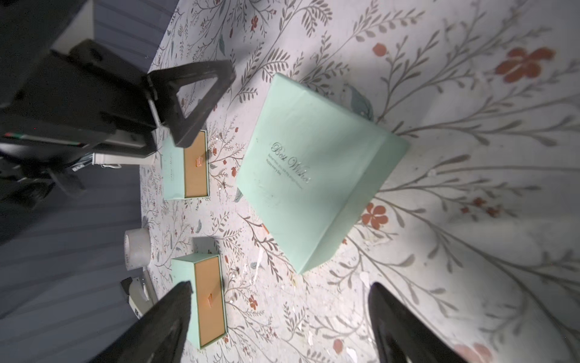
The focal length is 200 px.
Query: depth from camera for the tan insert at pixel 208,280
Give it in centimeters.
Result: About 26 cm
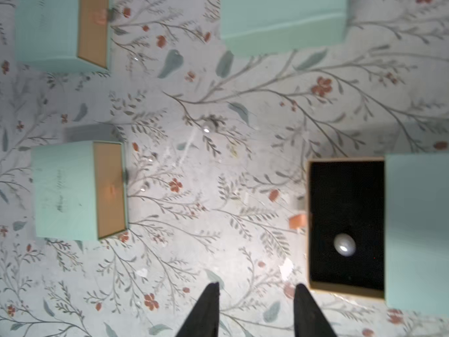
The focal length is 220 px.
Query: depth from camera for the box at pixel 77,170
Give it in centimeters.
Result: About 22 cm
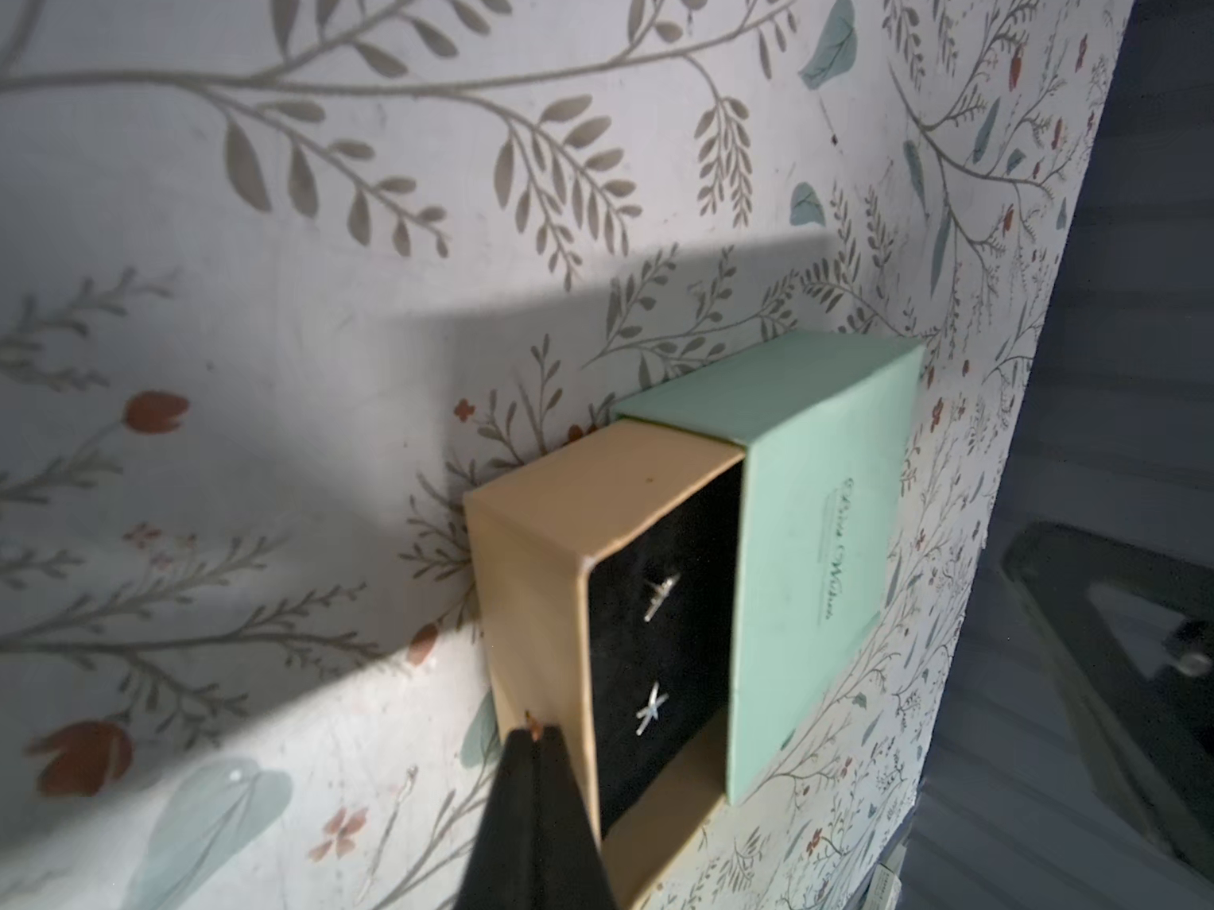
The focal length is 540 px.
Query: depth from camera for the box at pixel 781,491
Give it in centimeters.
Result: About 11 cm
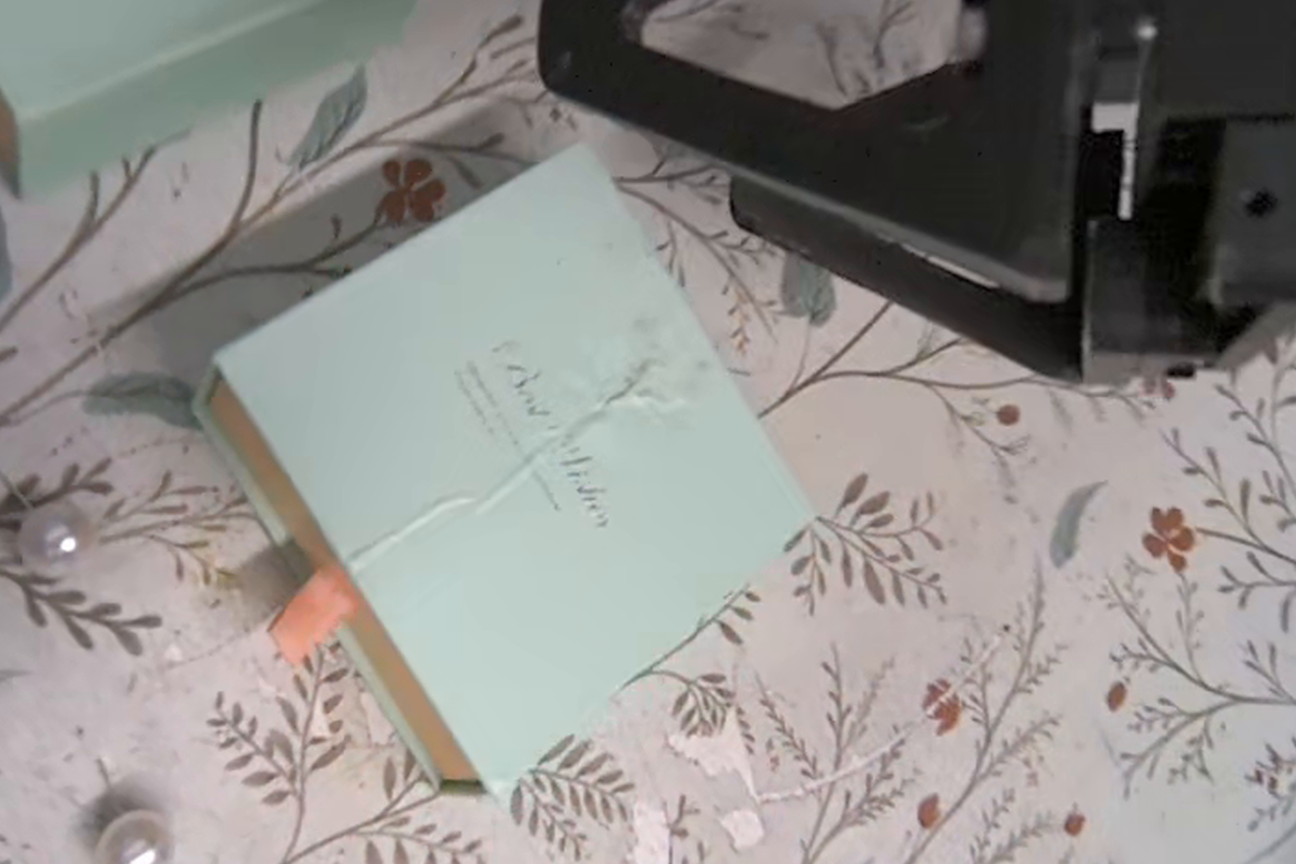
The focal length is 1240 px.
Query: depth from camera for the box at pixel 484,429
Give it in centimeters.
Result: About 24 cm
